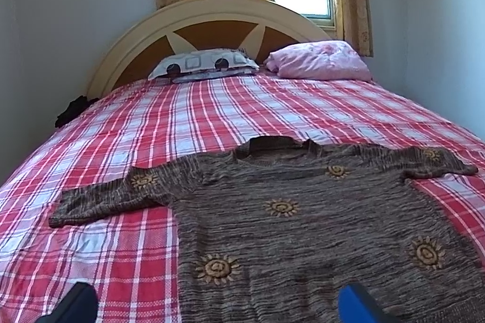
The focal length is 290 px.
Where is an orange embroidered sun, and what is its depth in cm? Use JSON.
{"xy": [218, 269], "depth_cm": 33.9}
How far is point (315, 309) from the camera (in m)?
0.27
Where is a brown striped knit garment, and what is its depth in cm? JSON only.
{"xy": [280, 222], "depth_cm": 41.0}
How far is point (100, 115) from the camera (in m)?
1.13
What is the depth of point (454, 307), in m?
0.23
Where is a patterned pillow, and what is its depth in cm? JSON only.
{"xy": [173, 66], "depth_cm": 151.0}
